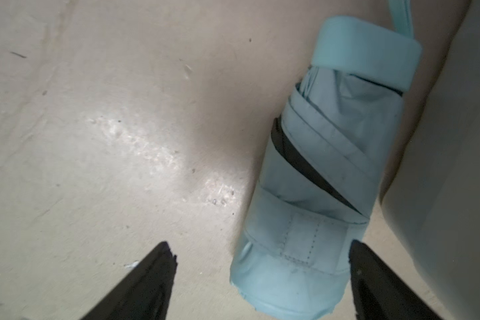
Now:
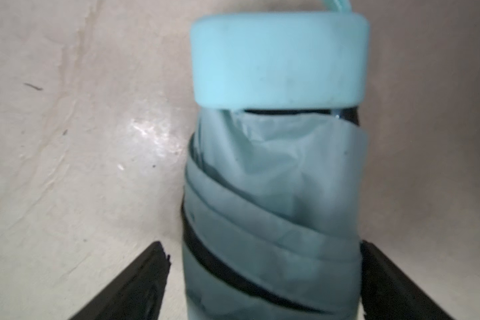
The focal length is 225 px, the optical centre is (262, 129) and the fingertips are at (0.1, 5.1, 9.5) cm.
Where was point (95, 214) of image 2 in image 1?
[68, 162]
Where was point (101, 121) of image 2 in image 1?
[76, 84]
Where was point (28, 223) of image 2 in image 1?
[5, 171]
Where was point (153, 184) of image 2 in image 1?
[119, 136]
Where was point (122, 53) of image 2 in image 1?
[95, 32]
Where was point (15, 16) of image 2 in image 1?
out of view
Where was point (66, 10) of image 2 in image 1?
out of view
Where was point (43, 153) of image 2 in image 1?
[24, 110]
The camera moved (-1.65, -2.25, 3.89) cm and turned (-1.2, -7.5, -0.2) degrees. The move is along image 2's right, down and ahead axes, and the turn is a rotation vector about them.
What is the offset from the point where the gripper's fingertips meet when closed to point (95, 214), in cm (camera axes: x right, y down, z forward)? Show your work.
Same point in image 1: (68, 162)
Lens distortion: small
Without the rotation = (68, 162) rotated by (1.2, 7.5, 0.2) degrees = (115, 154)
Disparity in y = 154 - 214 = -60 px
Pixels from centre = 154 - 129 = 25 px
Depth = (focal length * move down - pixels from centre * move ahead) / disparity = (225 * (-2.25) - 25 * 3.89) / (-60) = (-506.25 - 97.25) / (-60) = -603.5 / (-60) = 10.1 cm
Right of the camera: about -7.5 cm
Down from the camera: about 3.6 cm
From the fingertips = (right, down, depth) - fingertips = (-7.5, 3.6, 10.1) - (0.1, 5.1, 9.5) = (-7.6, -1.5, 0.6) cm
Between the fingers? no
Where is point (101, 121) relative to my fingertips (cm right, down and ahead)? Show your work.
Same point in image 1: (76, 84)
Lens distortion: small, but non-square pixels can throw off triangulation
Depth by eye: about 9.5 cm
Right of the camera = (x - centre x) * depth / focal length = (101 - 262) * 9.5 / 225 = -6.8 cm
Down from the camera = (y - centre y) * depth / focal length = (121 - 129) * 9.5 / 225 = -0.3 cm
From the fingertips = (right, down, depth) - fingertips = (-6.8, -0.3, 9.5) - (0.1, 5.1, 9.5) = (-6.9, -5.4, 0.0) cm
Between the fingers? no
